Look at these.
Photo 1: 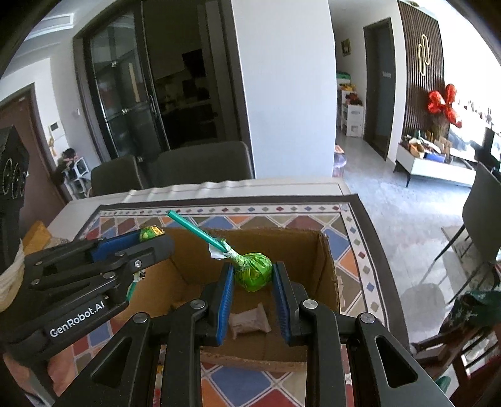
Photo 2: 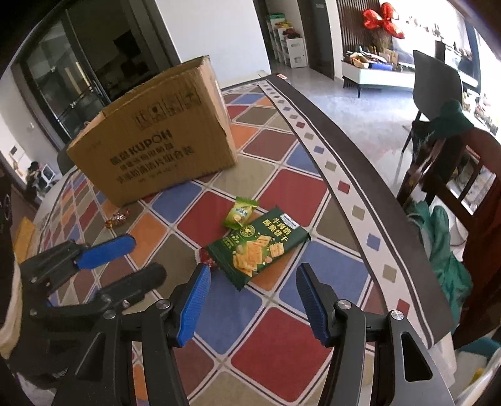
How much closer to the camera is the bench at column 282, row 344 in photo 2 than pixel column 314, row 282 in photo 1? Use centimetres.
11 centimetres
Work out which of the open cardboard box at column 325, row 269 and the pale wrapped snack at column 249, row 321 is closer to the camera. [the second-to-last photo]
the open cardboard box
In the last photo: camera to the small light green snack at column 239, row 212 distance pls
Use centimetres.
21 centimetres
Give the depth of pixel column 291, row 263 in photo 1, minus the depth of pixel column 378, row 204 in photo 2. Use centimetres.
7 centimetres
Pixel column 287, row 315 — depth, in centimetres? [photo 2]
15 centimetres
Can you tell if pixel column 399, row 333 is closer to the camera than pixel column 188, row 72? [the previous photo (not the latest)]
yes
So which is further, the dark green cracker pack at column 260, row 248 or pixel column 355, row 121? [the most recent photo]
pixel column 355, row 121
